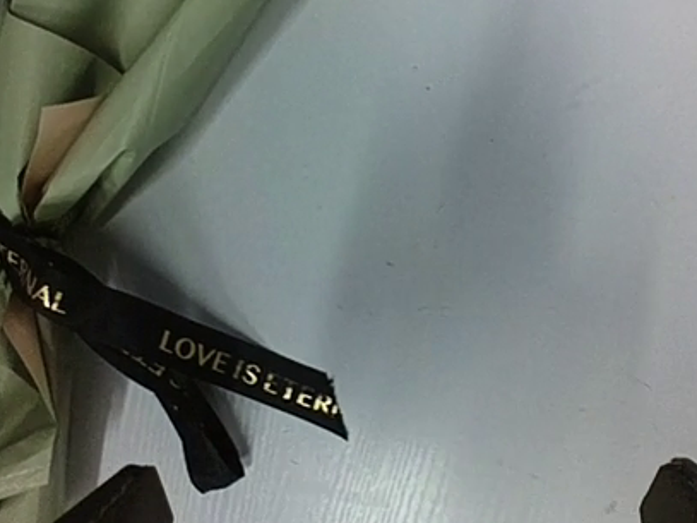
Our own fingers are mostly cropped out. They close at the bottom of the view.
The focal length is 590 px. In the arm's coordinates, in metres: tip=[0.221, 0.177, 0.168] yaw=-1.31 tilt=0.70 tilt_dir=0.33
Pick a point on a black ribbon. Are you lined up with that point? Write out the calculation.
Black ribbon: pixel (156, 347)
Spot straight below the gripper: (432, 406)
Error right in the picture ≈ -0.125 m
Error up in the picture ≈ 0.025 m
Picture right, in the arm's axes = (cos(yaw), sin(yaw)) = (cos(-1.31), sin(-1.31)) = (0.258, -0.966)
Picture up, in the arm's axes = (-sin(yaw), cos(yaw)) = (0.966, 0.258)
Move = error right × picture right + error up × picture up = -0.125 × (0.258, -0.966) + 0.025 × (0.966, 0.258) = (-0.008, 0.127) m
Target = tip + move = (0.221, 0.177) + (-0.008, 0.127) = (0.213, 0.304) m
Length of the move = √((-0.008)² + 0.127²) = 0.127 m
Lined up (within 0.02 m)? 0.127 ≥ 0.02, so no
